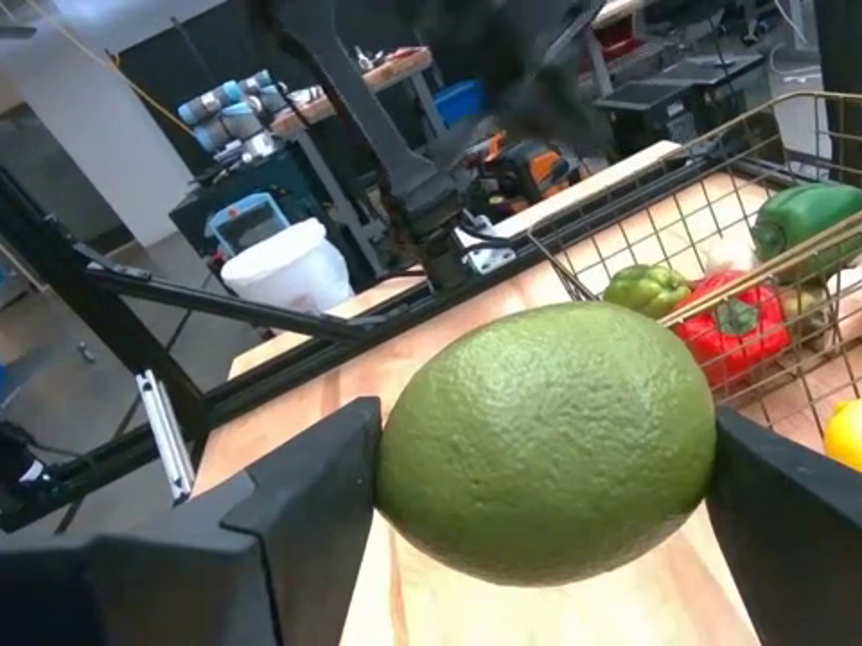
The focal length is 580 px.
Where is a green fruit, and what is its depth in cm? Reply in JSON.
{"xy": [550, 436], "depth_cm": 8.5}
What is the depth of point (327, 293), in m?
2.373
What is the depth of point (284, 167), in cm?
254.3
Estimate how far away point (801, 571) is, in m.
0.076
